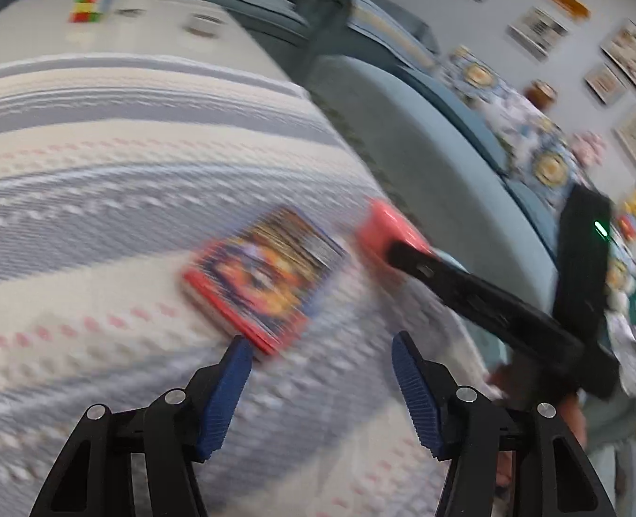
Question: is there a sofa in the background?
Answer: Yes, a blue-green one.

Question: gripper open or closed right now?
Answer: The gripper is open, with a wide gap between its two jaws.

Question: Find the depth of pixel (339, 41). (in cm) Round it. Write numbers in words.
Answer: eighty-eight centimetres

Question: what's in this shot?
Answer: A wrist-camera view of an open black gripper over a striped woven cloth with a small colorful box on it, another black device holding something red, and a blue-green sofa and framed pictures behind.

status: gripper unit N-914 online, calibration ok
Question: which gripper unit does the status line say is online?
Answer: Gripper unit N-914 is online.

